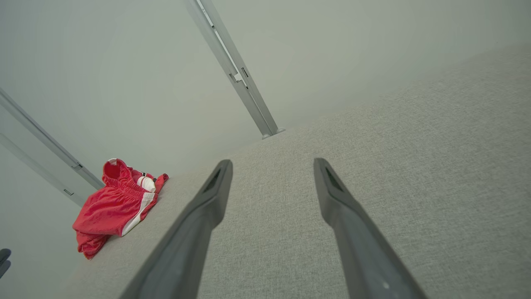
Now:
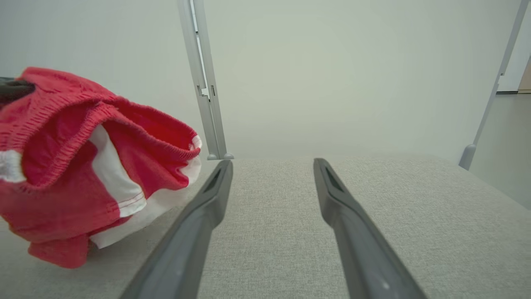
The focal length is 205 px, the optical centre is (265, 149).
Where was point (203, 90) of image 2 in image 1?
[236, 76]
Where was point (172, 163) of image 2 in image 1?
moved
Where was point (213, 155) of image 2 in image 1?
[265, 134]
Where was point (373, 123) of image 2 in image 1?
[432, 37]
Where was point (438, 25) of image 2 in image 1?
out of view
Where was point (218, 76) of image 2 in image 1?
[245, 56]
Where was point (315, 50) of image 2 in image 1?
out of view
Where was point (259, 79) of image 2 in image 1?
[284, 41]
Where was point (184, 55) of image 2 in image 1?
[207, 50]
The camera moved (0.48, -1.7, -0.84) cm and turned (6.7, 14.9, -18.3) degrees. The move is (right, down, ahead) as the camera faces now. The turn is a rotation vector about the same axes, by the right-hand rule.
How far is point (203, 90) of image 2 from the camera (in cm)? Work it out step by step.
Match in image 1: (236, 76)
Lens distortion: small
Corrected for the turn = (236, 76) rotated by (-6.7, -14.9, 18.3) degrees = (203, 84)
Shift in y = 84 - 90 = -6 px, too small to triangulate
Estimated depth: about 71.3 cm
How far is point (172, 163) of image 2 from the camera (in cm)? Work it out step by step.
Match in image 1: it moved, so can't triangulate
Estimated depth: about 21.1 cm
